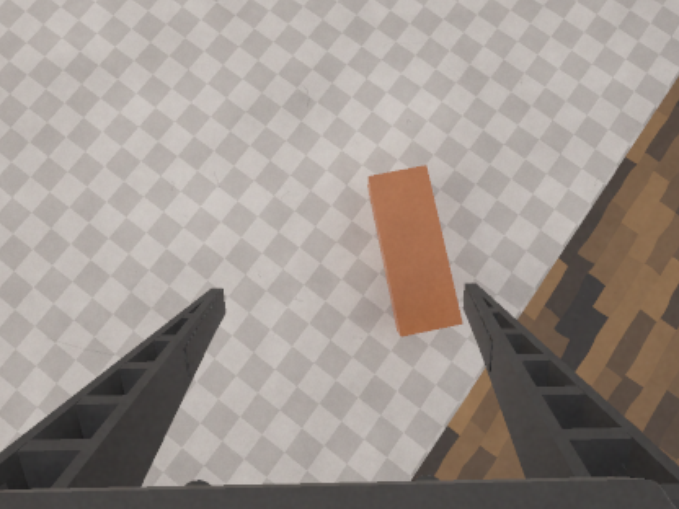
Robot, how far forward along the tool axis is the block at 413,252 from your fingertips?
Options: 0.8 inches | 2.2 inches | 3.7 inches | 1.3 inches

1.3 inches

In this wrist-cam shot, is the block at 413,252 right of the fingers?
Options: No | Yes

Yes

